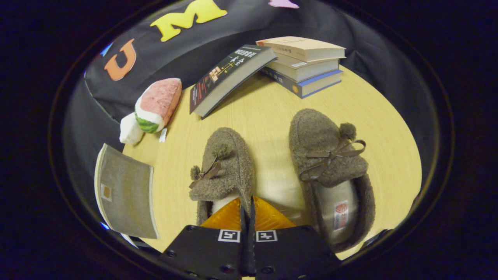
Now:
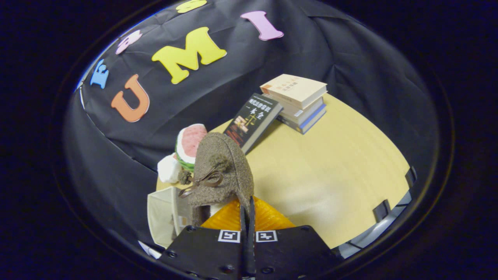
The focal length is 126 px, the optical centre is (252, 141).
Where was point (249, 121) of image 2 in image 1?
[224, 70]
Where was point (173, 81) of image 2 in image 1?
[162, 39]
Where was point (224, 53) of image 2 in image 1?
[224, 13]
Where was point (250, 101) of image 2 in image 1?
[236, 51]
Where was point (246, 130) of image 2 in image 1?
[215, 80]
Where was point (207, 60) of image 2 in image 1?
[203, 19]
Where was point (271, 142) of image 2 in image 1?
[249, 103]
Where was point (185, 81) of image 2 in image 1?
[175, 38]
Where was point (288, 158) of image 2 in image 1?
[267, 128]
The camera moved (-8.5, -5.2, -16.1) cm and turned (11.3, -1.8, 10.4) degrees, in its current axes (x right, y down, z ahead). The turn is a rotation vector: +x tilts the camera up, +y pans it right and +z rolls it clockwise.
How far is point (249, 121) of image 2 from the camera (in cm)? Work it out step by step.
Match in image 1: (224, 70)
Lens distortion: too large to triangulate
Estimated depth ≈ 47.0 cm
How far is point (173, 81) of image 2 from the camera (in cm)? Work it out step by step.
Match in image 1: (162, 39)
Lens distortion: too large to triangulate
Estimated depth ≈ 51.5 cm
